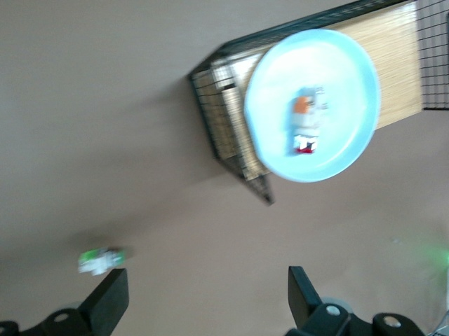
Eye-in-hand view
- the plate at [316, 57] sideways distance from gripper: right: 0.121 metres
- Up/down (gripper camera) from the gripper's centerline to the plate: up
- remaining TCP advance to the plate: 0.189 metres
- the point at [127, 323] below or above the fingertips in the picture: below
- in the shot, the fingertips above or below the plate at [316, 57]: below
